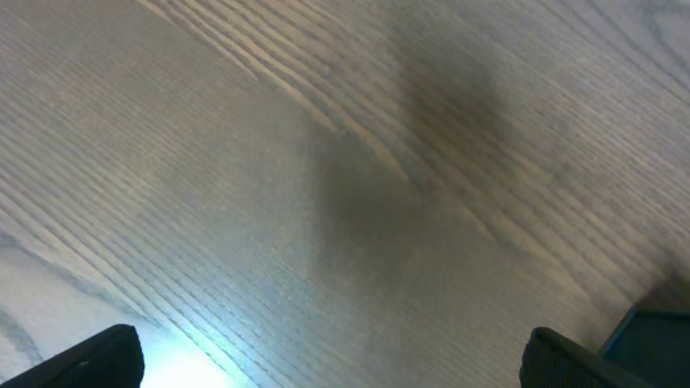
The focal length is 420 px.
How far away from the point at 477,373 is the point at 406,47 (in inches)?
9.76

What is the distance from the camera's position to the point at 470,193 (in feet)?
1.03

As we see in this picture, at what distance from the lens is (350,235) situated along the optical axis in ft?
0.97

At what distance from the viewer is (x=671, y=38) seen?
363 mm

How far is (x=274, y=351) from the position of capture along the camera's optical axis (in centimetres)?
27.5

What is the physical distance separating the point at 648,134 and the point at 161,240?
0.38 meters

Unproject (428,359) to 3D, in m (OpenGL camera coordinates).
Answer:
(0.057, -0.114, -0.286)

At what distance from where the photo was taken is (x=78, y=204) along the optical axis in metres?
0.28

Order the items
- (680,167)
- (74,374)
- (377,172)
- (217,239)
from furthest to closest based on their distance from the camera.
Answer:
(680,167), (377,172), (217,239), (74,374)

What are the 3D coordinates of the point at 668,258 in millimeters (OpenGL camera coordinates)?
(246, -49, -321)

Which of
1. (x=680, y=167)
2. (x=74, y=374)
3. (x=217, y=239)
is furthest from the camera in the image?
(x=680, y=167)

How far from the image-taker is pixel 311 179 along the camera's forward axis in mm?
302

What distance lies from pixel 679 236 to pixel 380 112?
24.9 cm

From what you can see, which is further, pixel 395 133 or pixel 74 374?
pixel 395 133

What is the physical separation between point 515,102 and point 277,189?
0.20 metres

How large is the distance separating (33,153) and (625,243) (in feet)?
1.44

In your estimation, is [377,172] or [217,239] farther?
[377,172]

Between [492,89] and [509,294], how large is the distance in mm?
158

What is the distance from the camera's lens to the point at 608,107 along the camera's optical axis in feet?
1.12

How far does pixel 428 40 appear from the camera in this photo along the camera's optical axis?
335 mm

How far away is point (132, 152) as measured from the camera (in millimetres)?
291

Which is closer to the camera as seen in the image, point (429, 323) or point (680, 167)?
point (429, 323)

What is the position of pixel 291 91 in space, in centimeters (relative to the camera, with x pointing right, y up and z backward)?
(-4.0, 7.8, -31.3)
